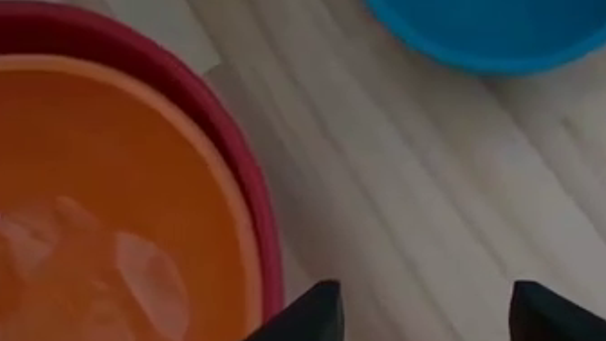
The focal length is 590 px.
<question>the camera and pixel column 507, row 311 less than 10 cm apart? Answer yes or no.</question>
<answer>No</answer>
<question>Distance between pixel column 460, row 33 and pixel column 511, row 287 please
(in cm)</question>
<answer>13.9 cm</answer>
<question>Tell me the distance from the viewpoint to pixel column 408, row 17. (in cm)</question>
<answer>29.4 cm</answer>
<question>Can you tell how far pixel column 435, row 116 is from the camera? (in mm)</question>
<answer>333 mm</answer>
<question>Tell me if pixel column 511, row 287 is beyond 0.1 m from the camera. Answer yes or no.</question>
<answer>Yes</answer>
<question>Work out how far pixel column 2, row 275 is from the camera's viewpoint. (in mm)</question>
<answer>300 mm</answer>
